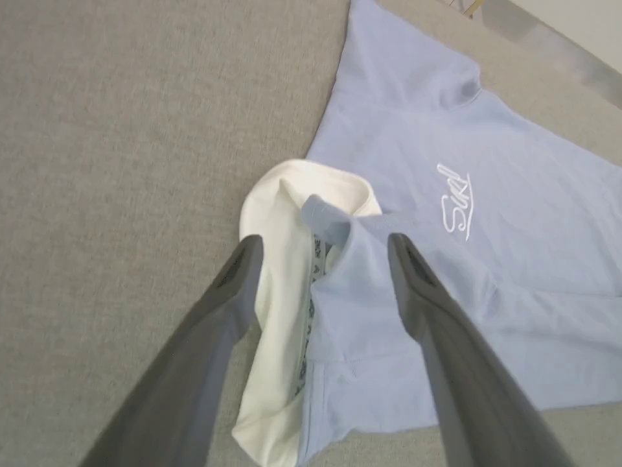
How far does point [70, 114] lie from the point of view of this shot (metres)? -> Roughly 0.181 metres
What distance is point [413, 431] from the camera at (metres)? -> Roughly 0.228 metres
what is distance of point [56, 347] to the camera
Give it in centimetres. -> Roughly 16.4 centimetres
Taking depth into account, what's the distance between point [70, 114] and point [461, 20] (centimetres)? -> Roughly 39.0 centimetres
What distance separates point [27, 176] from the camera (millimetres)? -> Roughly 169 millimetres
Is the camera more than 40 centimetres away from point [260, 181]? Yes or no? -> No
